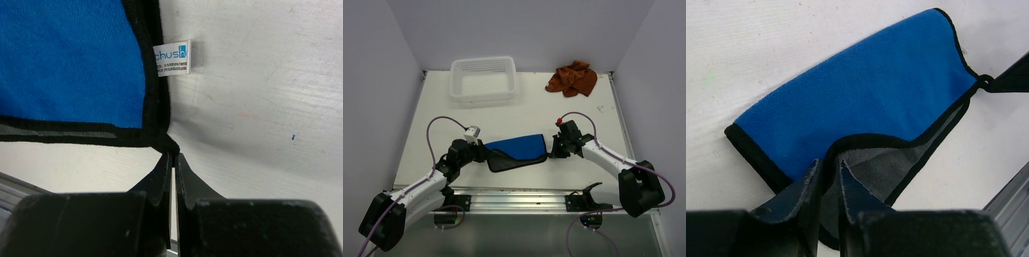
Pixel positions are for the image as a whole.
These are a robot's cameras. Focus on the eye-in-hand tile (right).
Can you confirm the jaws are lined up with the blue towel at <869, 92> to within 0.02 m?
No
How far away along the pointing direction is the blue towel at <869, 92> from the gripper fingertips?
Around 8.6 cm
